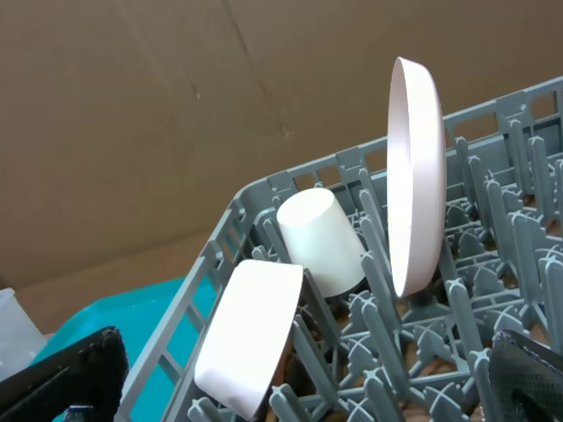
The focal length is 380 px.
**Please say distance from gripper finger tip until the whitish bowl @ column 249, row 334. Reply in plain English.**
Estimated at 162 millimeters.

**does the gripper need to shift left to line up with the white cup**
no

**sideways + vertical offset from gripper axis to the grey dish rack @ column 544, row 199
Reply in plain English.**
The in-plane displacement from the gripper axis to the grey dish rack @ column 544, row 199 amounts to 222 millimeters to the right and 68 millimeters down.

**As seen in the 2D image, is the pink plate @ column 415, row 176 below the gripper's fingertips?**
No.

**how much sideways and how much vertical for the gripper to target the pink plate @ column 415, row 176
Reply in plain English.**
The offset is 60 millimeters to the right and 0 millimeters up.

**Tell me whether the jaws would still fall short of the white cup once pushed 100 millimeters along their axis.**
yes

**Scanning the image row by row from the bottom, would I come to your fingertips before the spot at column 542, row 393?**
No.

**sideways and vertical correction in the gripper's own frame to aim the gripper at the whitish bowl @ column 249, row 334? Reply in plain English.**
The sideways and vertical offset from the gripper's axis to the whitish bowl @ column 249, row 334 is 38 millimeters to the left and 105 millimeters down.

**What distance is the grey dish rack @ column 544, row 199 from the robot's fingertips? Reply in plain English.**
That's about 346 millimeters.

